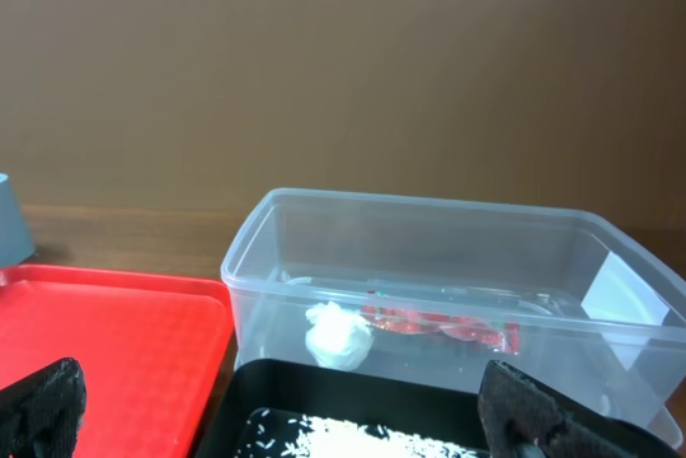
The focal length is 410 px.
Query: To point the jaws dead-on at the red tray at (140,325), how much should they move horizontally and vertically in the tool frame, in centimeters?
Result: 13.7 centimeters left, 17.6 centimeters down
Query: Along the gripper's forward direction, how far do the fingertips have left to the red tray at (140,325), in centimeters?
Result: 24.6 centimeters
